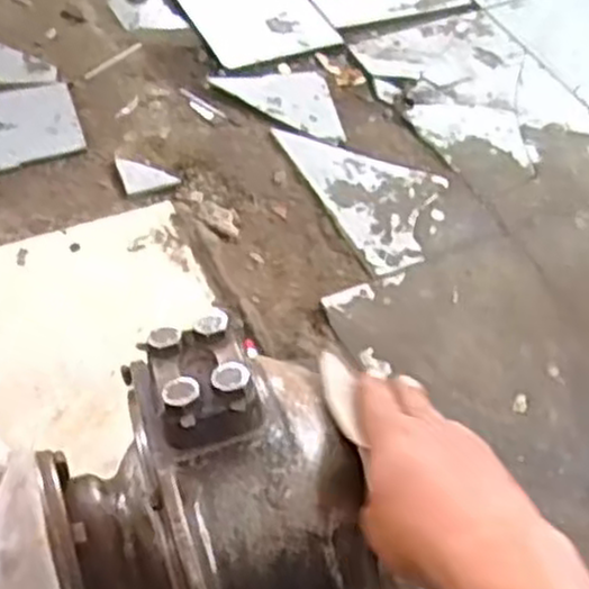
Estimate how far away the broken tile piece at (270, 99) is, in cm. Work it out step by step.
Endpoints: (208, 78), (345, 141)
True span ≈ 20.6 cm
Span in the image = √((345 − 208)² + (141 − 78)²) = 151 px
Focal length ≈ 840 px
Depth = focal length × true span / span in the image = 840 × 20.6 / 151 = 114.6 cm
